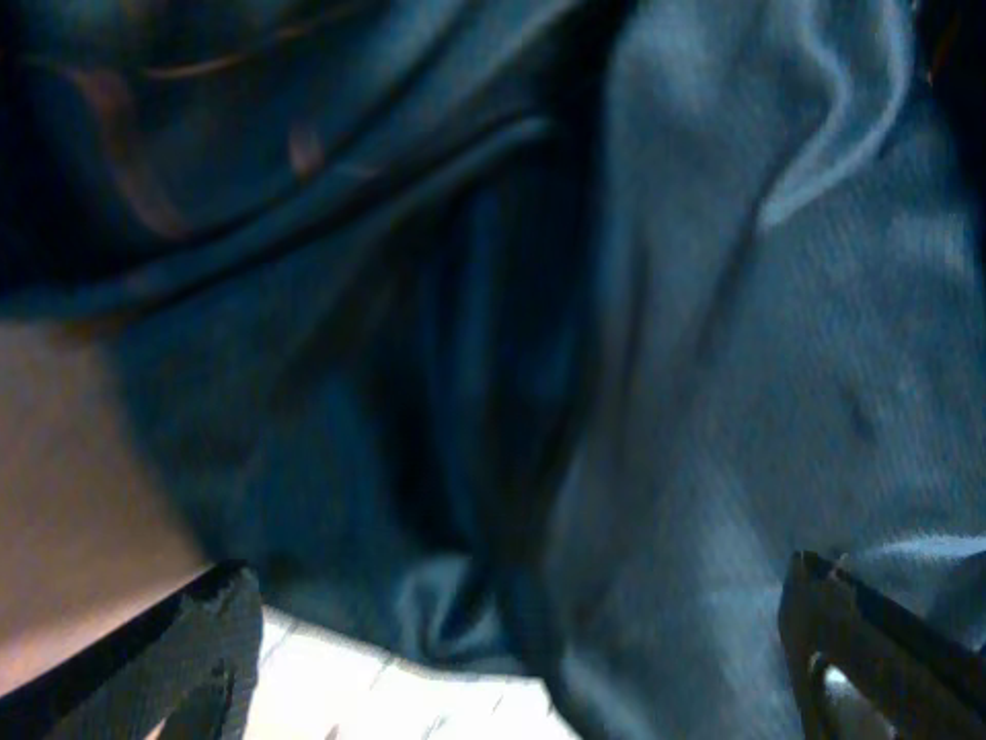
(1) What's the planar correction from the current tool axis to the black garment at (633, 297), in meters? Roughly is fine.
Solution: right: 0.02, up: 0.03
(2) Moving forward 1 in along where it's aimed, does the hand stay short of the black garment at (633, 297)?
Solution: yes
